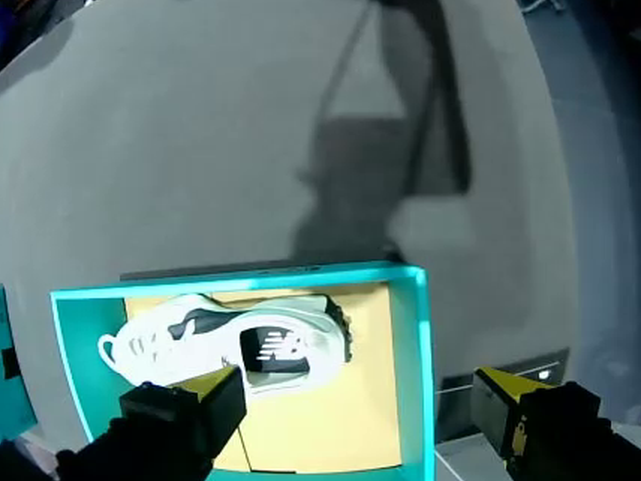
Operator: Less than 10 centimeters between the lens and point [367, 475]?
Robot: No.
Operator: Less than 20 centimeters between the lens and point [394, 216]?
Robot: No.
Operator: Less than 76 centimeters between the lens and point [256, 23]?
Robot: Yes.
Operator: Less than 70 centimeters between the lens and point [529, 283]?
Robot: Yes.
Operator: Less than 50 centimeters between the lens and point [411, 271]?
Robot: Yes.
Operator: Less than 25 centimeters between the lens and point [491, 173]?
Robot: No.
